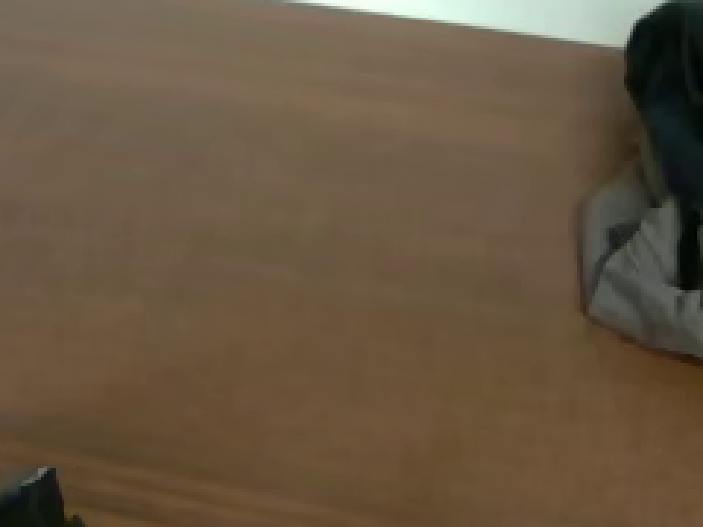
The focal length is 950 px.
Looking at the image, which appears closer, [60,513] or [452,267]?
[60,513]

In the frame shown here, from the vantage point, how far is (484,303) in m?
0.39

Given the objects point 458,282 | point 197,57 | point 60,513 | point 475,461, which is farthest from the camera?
point 197,57

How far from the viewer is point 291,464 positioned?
323 millimetres

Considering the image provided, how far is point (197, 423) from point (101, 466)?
3.2 centimetres

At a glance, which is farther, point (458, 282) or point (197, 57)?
point (197, 57)

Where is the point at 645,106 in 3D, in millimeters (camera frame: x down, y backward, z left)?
(-77, -450, -145)

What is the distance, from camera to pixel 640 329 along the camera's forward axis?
36.0cm

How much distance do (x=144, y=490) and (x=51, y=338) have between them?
0.271ft

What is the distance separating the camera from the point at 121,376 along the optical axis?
355mm

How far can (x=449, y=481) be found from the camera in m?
0.32

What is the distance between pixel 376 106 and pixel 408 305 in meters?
0.17

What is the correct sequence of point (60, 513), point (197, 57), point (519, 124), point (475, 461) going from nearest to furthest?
point (60, 513) < point (475, 461) < point (519, 124) < point (197, 57)

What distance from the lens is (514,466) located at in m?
0.32

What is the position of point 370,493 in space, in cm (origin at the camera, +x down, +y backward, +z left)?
(7.2, -31.2, -0.8)

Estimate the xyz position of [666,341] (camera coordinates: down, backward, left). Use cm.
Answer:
(3.0, -35.2, -12.0)

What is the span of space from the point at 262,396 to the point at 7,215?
15.6 cm

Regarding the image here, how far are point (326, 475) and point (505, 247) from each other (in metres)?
0.14

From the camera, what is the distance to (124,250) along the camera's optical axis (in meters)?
0.41

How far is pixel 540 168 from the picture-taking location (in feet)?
1.54

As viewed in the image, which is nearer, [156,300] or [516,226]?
[156,300]

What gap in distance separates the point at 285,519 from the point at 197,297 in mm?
113

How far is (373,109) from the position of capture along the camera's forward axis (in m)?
0.51
